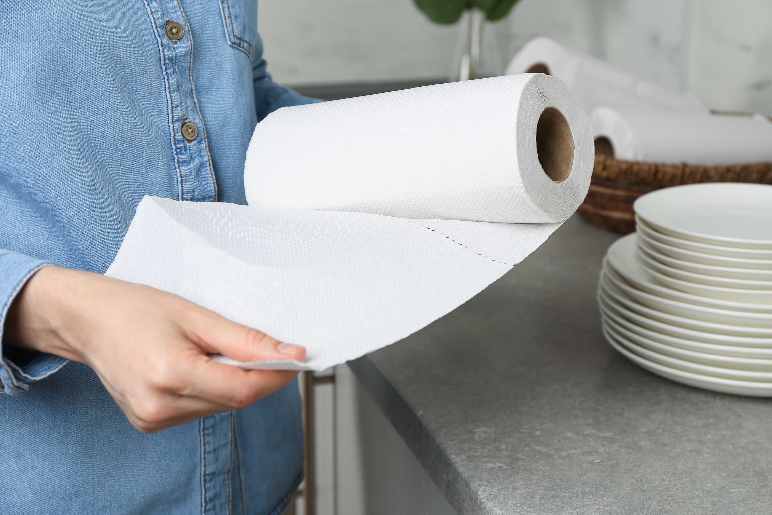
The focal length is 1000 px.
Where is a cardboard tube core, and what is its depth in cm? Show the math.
Pixel: (554, 144)
Endpoints: (549, 107), (559, 181)
Apparent span = √((559 − 549)² + (181 − 107)²) = 75 px
Actual span ≈ 4.1 cm
Distance from the camera = focal length × actual span ÷ apparent span = 1000 × 4.1 ÷ 75 = 54.7 cm
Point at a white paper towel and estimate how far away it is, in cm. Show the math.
Pixel: (373, 213)
Endpoints: (110, 275), (589, 136)
Apparent span = √((589 − 110)² + (275 − 136)²) = 499 px
Actual span ≈ 26.2 cm
Distance from the camera = focal length × actual span ÷ apparent span = 1000 × 26.2 ÷ 499 = 52.5 cm
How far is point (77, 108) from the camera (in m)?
0.538
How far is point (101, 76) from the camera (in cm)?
54.2
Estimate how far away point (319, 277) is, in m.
0.499
